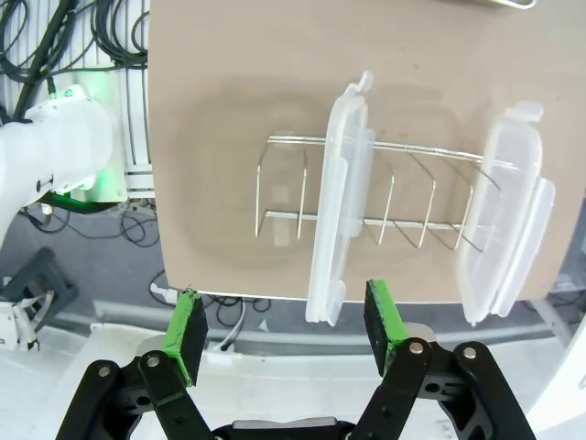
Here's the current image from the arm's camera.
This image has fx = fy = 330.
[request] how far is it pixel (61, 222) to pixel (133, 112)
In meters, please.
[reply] 1.364 meters.
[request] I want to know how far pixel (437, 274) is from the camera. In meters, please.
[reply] 0.413 meters.
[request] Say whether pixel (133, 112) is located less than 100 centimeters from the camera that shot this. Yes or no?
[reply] Yes.
